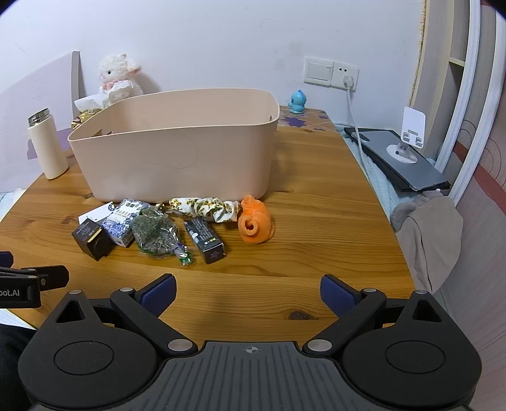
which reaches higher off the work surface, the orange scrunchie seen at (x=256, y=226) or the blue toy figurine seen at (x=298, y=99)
The blue toy figurine is taller.
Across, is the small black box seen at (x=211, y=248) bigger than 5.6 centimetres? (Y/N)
N
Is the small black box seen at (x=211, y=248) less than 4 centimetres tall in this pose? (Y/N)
Y
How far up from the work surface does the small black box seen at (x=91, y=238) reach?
It stands 3.2 centimetres high.
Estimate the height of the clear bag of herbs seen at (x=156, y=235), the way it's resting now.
Its top is 3.1 centimetres up.
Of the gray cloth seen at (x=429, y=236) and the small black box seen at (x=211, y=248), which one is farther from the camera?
I think the gray cloth.
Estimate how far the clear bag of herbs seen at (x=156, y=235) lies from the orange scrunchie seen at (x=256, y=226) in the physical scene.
I get 11.2 centimetres.
